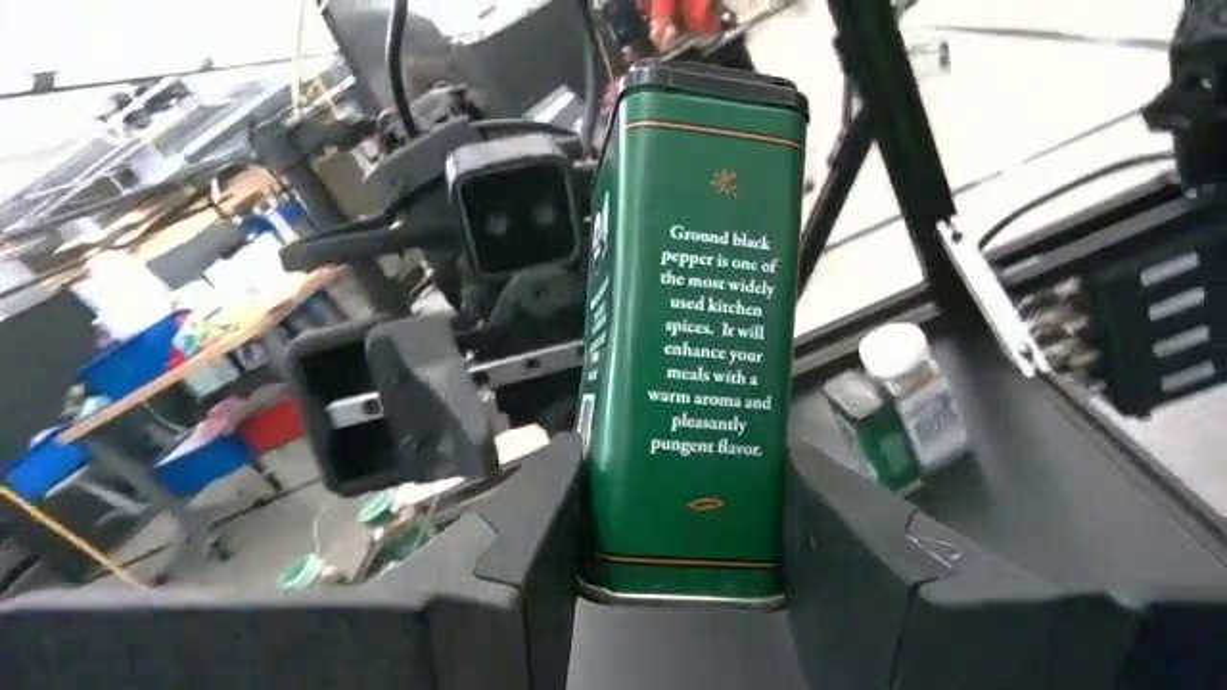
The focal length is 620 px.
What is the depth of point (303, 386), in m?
0.214
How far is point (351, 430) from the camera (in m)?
0.216
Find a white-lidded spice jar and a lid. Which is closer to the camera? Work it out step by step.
White-lidded spice jar: at (896, 355), depth ≈ 44.5 cm
Lid: at (693, 77), depth ≈ 9.3 cm
Depths: 9.3 < 44.5
Closer to the camera: lid
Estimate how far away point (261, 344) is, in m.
2.834
